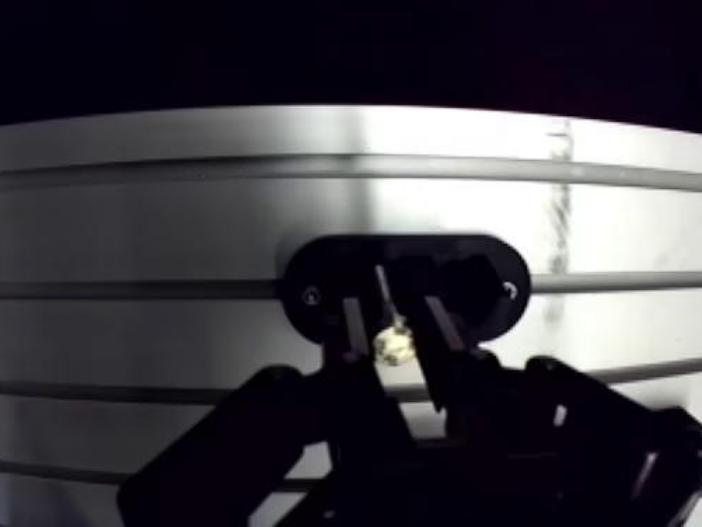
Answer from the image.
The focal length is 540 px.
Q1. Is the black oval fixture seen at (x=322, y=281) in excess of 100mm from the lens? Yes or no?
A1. Yes.

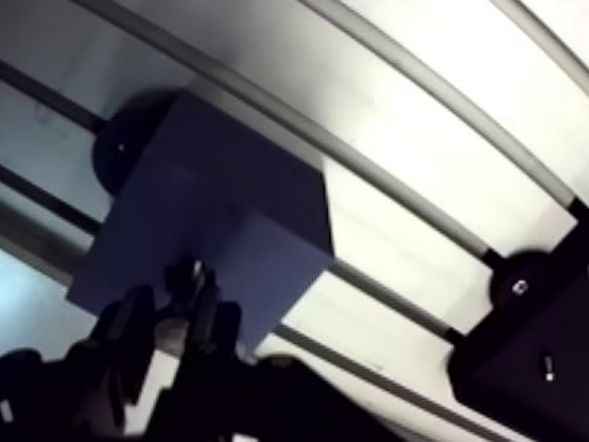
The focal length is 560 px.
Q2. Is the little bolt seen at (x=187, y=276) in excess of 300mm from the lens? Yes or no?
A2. No.

